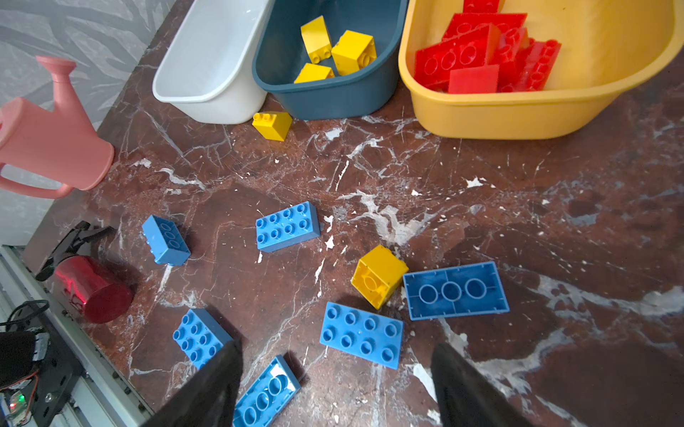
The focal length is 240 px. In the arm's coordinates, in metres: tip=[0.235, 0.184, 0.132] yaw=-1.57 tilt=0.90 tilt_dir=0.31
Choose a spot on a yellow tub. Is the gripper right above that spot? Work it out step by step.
Yellow tub: at (618, 52)
Going straight down, the gripper lands at: (379, 335)
Gap right in the image ≈ 0.197 m
Gap up in the image ≈ 0.185 m
Image right, in the arm's axes = (cos(yaw), sin(yaw)) = (cos(-1.57), sin(-1.57)) = (0.001, -1.000)
Image up, in the arm's axes = (-sin(yaw), cos(yaw)) = (1.000, 0.001)
Move = gap right × image right + gap up × image up = 0.197 × (0.001, -1.000) + 0.185 × (1.000, 0.001) = (0.185, -0.197) m
Goal = tip + move = (0.235, 0.184) + (0.185, -0.197) = (0.420, -0.013) m
Length of the move = √(0.185² + (-0.197)²) = 0.270 m
Lined up (within 0.02 m)? 0.270 ≥ 0.02, so no
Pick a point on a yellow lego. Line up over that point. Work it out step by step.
Yellow lego: at (378, 273)
Going straight down, the gripper lands at: (379, 335)
Gap right in the image ≈ 0.004 m
Gap up in the image ≈ 0.041 m
Image right, in the arm's axes = (cos(yaw), sin(yaw)) = (cos(-1.57), sin(-1.57)) = (0.001, -1.000)
Image up, in the arm's axes = (-sin(yaw), cos(yaw)) = (1.000, 0.001)
Move = gap right × image right + gap up × image up = 0.004 × (0.001, -1.000) + 0.041 × (1.000, 0.001) = (0.041, -0.004) m
Goal = tip + move = (0.235, 0.184) + (0.041, -0.004) = (0.276, 0.180) m
Length of the move = √(0.041² + (-0.004)²) = 0.041 m
Already lined up (within 0.02 m)? 0.041 ≥ 0.02, so no
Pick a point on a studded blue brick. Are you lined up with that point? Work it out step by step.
Studded blue brick: at (288, 227)
Going straight down, the gripper lands at: (379, 335)
Gap right in the image ≈ -0.083 m
Gap up in the image ≈ 0.091 m
Image right, in the arm's axes = (cos(yaw), sin(yaw)) = (cos(-1.57), sin(-1.57)) = (0.001, -1.000)
Image up, in the arm's axes = (-sin(yaw), cos(yaw)) = (1.000, 0.001)
Move = gap right × image right + gap up × image up = -0.083 × (0.001, -1.000) + 0.091 × (1.000, 0.001) = (0.091, 0.083) m
Goal = tip + move = (0.235, 0.184) + (0.091, 0.083) = (0.326, 0.267) m
Length of the move = √(0.091² + 0.083²) = 0.123 m
Lined up (within 0.02 m)? 0.123 ≥ 0.02, so no
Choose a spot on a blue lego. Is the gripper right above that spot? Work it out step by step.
Blue lego: at (454, 291)
Going straight down, the gripper lands at: (379, 335)
Gap right in the image ≈ 0.057 m
Gap up in the image ≈ 0.028 m
Image right, in the arm's axes = (cos(yaw), sin(yaw)) = (cos(-1.57), sin(-1.57)) = (0.001, -1.000)
Image up, in the arm's axes = (-sin(yaw), cos(yaw)) = (1.000, 0.001)
Move = gap right × image right + gap up × image up = 0.057 × (0.001, -1.000) + 0.028 × (1.000, 0.001) = (0.028, -0.057) m
Goal = tip + move = (0.235, 0.184) + (0.028, -0.057) = (0.263, 0.127) m
Length of the move = √(0.028² + (-0.057)²) = 0.064 m
Lined up (within 0.02 m)? 0.064 ≥ 0.02, so no
